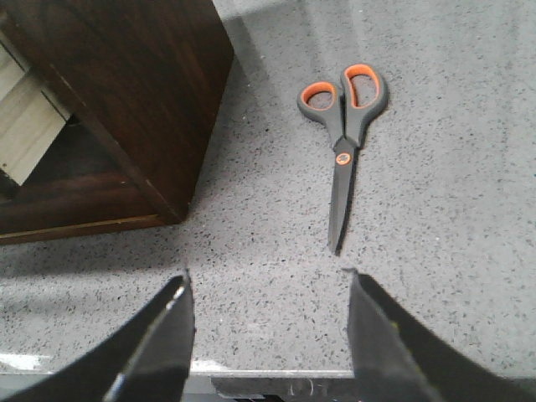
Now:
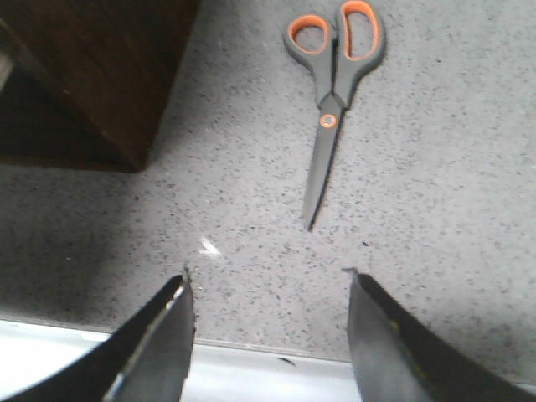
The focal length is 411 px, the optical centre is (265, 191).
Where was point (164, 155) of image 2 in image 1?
[200, 211]
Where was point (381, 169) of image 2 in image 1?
[399, 192]
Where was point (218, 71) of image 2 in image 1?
[244, 139]
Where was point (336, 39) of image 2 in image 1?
[343, 96]
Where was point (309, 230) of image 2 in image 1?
[337, 255]
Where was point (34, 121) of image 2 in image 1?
[89, 185]
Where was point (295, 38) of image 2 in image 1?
[308, 102]
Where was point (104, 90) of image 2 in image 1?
[145, 149]
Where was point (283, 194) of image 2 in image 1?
[309, 227]
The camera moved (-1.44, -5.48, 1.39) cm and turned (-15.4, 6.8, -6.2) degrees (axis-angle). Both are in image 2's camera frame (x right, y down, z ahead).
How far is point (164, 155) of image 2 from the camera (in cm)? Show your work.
Same point in image 1: (200, 211)
Lens distortion: small
Corrected for the turn = (200, 211) rotated by (15.4, -6.8, 6.2) degrees = (150, 88)
Shift in y = 88 - 155 = -67 px
Pixels from centre = 88 - 191 = -103 px
Depth = (focal length × move down - pixels from centre × move ahead) / shift = (411 × (-5.48) - (-103) × 1.39) / (-67) = (-2252.28 - (-143.17)) / (-67) = -2109.11 / (-67) = 31.5 cm
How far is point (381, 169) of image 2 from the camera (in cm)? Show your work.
Same point in image 1: (399, 192)
Lens distortion: small
Corrected for the turn = (399, 192) rotated by (15.4, -6.8, 6.2) degrees = (355, 93)
Shift in y = 93 - 169 = -76 px
Pixels from centre = 93 - 191 = -98 px
Depth = (focal length × move down - pixels from centre × move ahead) / shift = (411 × (-5.48) - (-98) × 1.39) / (-76) = (-2252.28 - (-136.22)) / (-76) = -2116.06 / (-76) = 27.8 cm
